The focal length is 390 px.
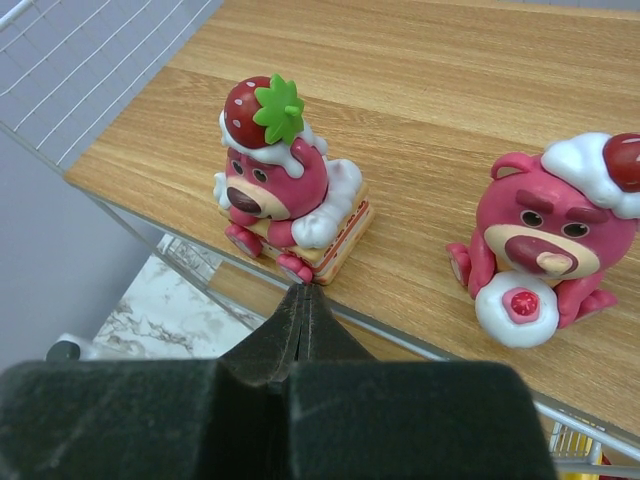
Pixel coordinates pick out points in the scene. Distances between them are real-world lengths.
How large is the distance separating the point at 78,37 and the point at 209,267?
0.502m

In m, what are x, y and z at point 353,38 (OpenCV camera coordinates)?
(0.018, -0.116, 0.222)

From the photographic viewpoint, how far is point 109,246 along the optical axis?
0.678 m

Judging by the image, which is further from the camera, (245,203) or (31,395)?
(245,203)

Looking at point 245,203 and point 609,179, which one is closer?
point 609,179

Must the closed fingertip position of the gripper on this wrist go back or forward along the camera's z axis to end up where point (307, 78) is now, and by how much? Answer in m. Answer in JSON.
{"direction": "forward", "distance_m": 0.064}

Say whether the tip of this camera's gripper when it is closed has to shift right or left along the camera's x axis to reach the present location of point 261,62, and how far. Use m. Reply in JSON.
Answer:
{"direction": "left", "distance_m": 0.030}

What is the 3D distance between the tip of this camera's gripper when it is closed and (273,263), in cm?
2.1

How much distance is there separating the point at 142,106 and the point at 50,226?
0.460m

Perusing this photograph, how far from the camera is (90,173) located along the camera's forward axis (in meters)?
0.214

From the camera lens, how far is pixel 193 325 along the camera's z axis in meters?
0.632

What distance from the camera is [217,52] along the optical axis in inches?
9.61

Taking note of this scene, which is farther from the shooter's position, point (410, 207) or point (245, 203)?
point (410, 207)

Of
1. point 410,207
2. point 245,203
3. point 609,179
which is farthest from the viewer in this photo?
point 410,207

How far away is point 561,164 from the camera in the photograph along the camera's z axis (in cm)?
8.9

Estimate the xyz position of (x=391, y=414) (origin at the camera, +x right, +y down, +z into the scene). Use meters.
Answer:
(0.005, 0.014, 0.031)

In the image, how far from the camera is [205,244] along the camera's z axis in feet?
0.583

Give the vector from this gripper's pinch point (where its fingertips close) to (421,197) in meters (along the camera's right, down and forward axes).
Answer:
(0.047, -0.038, 0.013)

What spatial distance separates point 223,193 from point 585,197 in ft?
0.356

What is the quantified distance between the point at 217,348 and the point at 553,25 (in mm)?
564

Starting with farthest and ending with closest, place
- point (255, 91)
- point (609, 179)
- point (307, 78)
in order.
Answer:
point (307, 78), point (255, 91), point (609, 179)

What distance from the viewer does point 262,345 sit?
88 millimetres

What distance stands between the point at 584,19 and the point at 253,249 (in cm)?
19.5

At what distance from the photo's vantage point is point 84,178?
0.213 m

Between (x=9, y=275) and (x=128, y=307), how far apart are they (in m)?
0.179

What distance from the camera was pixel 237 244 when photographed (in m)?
0.158

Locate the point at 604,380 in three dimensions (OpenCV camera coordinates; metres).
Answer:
(0.085, 0.042, 0.116)
